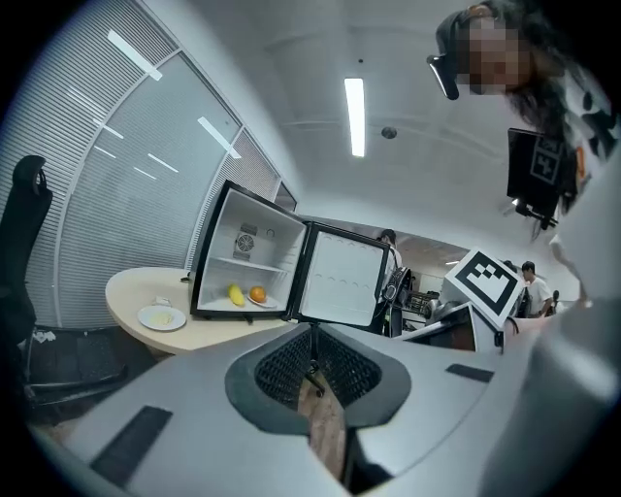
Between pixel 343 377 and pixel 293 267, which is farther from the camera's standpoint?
pixel 293 267

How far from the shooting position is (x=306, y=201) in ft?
10.11

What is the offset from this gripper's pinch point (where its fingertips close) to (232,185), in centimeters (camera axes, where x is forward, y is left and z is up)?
(31.4, 26.5, 26.1)

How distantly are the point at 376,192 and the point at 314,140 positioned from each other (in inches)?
63.11

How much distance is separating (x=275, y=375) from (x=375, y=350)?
0.06m

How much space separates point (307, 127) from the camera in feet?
6.74

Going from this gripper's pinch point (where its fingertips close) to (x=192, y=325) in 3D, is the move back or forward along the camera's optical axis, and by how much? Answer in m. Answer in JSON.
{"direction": "forward", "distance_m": 0.234}

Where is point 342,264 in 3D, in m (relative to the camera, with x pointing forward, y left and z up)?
(0.650, -0.140, -0.069)

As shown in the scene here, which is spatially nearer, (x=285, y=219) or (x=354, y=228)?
(x=285, y=219)

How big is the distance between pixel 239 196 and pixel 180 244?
3.571 feet

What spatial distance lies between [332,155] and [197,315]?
10.540ft

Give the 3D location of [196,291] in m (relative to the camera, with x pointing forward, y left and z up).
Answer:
(0.377, 0.355, -0.132)

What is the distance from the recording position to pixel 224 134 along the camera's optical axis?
1141 mm

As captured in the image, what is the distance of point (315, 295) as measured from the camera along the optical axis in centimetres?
62.8

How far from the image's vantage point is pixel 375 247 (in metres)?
0.67

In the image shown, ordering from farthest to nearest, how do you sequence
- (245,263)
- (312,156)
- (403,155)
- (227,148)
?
(312,156) > (403,155) > (227,148) > (245,263)

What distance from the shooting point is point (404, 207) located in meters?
2.58

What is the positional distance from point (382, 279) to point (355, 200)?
2.54m

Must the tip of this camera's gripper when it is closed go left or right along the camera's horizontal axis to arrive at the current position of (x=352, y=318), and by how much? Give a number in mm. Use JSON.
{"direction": "right", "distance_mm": 185}

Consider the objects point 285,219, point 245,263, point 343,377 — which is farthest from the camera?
point 285,219

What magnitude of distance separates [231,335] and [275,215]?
0.47 meters

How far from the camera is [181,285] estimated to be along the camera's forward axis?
57.5cm

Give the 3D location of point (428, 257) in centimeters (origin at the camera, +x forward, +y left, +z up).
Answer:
(336.4, -319.9, -23.0)

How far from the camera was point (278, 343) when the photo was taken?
0.247 feet

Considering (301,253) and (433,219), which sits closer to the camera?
(301,253)

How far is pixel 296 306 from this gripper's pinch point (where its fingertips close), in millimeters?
543

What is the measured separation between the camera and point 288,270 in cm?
67.4
